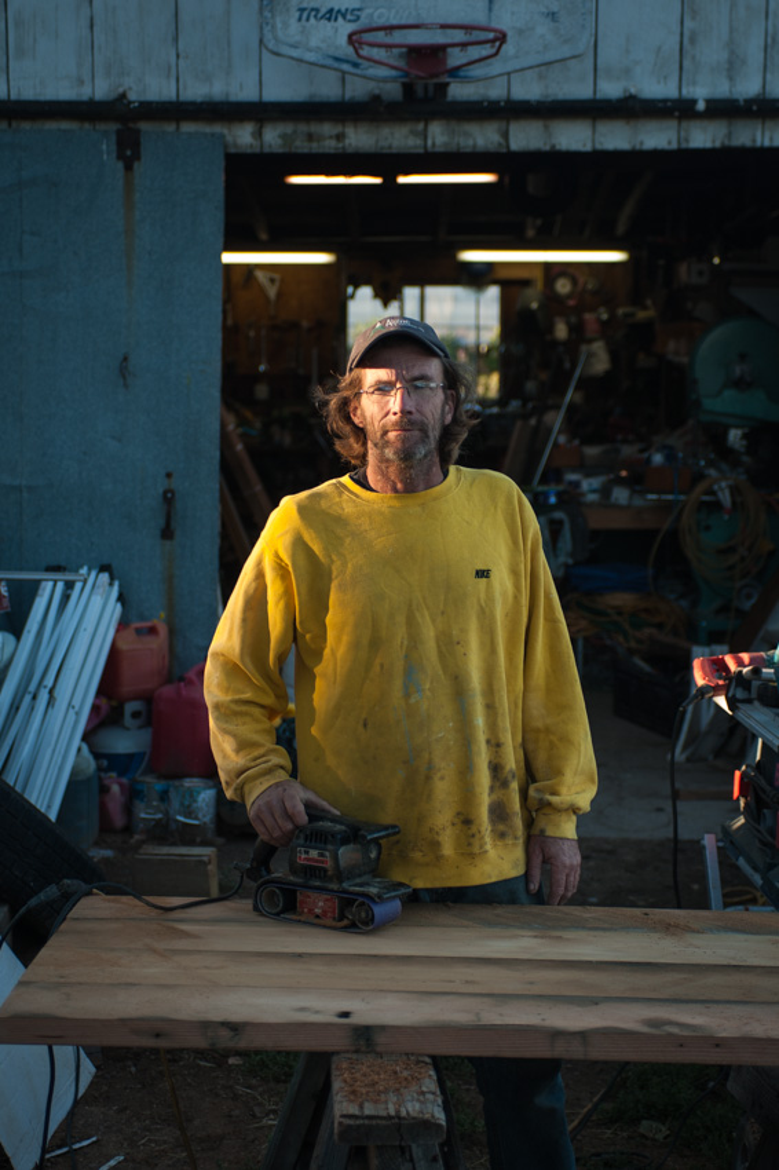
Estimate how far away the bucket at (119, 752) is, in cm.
558.6
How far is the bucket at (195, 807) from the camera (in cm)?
530.9
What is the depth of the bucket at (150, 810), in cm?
538.3
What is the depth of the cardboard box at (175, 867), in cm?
416.4
